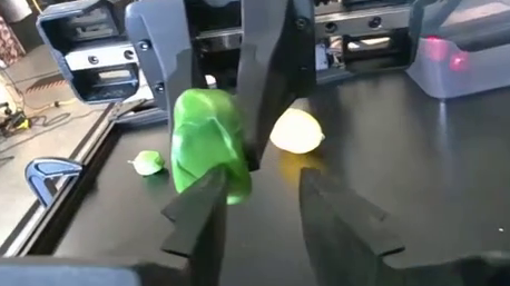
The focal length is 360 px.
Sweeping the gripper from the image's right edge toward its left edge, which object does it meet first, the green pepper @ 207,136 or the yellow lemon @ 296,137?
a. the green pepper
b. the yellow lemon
b
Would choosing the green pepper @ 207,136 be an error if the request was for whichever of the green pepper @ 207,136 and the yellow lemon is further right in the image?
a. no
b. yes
b
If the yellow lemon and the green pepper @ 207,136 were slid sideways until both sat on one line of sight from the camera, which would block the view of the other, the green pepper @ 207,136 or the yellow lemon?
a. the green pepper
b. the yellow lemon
a
